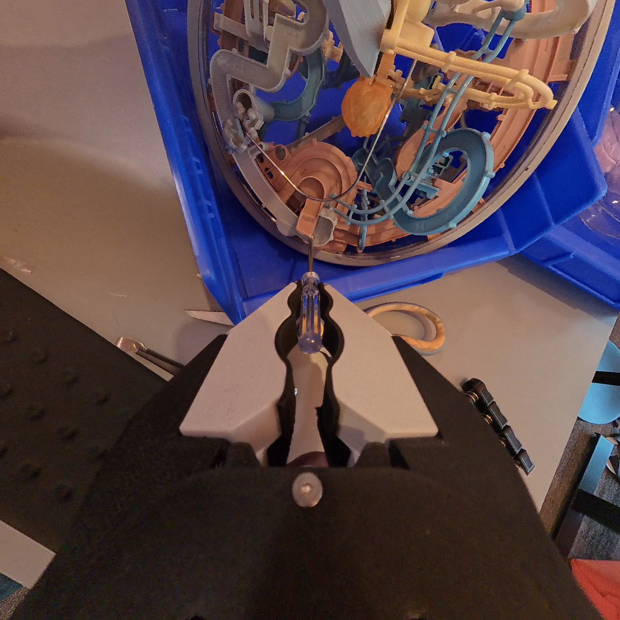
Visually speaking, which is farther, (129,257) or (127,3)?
(129,257)

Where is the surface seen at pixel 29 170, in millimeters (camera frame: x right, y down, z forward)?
(-203, -101, 189)

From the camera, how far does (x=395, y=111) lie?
7.55 inches

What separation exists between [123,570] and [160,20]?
0.232m

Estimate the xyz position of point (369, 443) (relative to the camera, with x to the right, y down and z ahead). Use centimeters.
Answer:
(1.4, 3.1, 6.0)

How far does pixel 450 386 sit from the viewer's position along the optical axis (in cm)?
7.5

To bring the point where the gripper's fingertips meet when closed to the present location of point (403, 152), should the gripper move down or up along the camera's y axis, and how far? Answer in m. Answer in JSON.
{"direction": "up", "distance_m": 0.079}

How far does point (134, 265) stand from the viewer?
7.59 inches

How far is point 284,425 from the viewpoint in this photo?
74 mm

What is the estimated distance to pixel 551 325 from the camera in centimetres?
24.5

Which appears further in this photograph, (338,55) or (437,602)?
(338,55)

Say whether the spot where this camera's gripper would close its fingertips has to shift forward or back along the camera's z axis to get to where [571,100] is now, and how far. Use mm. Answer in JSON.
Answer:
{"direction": "back", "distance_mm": 19}

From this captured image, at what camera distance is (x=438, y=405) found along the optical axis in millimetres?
70

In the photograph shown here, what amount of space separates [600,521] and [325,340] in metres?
1.537

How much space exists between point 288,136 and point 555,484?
1563 millimetres

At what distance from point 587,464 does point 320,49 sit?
1644 mm

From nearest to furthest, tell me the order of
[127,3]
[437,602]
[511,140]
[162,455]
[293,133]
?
[437,602]
[162,455]
[127,3]
[511,140]
[293,133]

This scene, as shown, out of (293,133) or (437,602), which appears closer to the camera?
(437,602)

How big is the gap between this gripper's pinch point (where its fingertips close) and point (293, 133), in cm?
15.4

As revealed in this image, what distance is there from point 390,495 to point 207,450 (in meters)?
0.040

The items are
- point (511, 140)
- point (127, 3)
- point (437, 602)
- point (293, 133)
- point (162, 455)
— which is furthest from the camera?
point (293, 133)

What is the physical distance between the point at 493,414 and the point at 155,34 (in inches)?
12.13

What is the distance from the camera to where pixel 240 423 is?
6.5 cm

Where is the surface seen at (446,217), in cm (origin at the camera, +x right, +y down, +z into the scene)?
(7.3, -4.9, 13.8)

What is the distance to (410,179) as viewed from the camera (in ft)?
0.504

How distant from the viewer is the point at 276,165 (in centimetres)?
16.1

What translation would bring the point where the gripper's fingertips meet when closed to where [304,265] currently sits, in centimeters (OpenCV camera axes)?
(-0.5, -2.2, 6.1)
